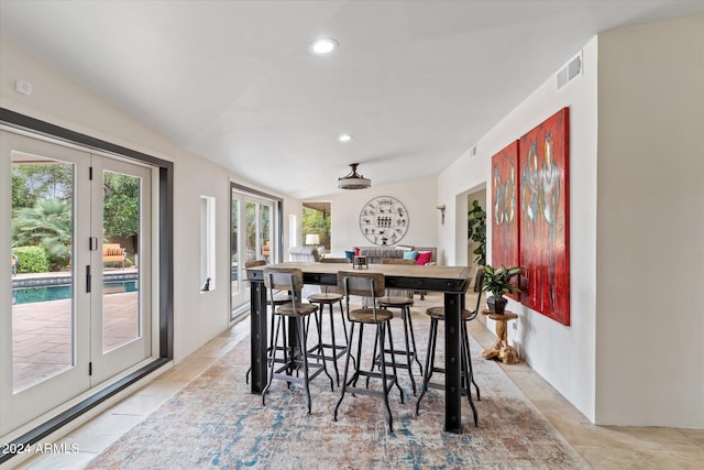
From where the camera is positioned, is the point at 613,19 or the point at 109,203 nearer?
the point at 613,19

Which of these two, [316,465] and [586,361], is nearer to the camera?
[316,465]

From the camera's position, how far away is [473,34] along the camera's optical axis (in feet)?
7.87

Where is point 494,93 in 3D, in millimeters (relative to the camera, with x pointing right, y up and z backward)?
(1369, 1364, -3537)

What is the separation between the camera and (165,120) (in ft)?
10.3

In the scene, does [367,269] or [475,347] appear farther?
[475,347]

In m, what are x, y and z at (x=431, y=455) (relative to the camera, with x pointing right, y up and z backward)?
(0.48, -1.32, -2.21)

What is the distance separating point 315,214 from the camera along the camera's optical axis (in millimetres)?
10656

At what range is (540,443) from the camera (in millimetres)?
2338

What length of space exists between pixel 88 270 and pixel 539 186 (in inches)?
150

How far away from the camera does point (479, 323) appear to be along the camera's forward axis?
5.46m

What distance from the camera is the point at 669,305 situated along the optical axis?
2475 millimetres

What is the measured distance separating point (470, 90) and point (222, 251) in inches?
144

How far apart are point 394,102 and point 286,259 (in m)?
5.83

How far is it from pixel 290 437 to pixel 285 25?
98.7 inches

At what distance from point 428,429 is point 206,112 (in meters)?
3.00

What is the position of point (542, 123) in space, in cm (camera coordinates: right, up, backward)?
(170, 99, -328)

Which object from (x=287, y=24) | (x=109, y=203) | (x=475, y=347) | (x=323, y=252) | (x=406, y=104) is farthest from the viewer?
(x=323, y=252)

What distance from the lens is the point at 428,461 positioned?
215cm

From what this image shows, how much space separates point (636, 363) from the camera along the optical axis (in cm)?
250

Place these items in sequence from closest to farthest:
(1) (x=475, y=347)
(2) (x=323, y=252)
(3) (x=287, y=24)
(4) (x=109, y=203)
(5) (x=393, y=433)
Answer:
(3) (x=287, y=24) → (5) (x=393, y=433) → (4) (x=109, y=203) → (1) (x=475, y=347) → (2) (x=323, y=252)

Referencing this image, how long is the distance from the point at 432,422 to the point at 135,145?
3199mm

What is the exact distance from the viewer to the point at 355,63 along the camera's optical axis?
8.63 ft
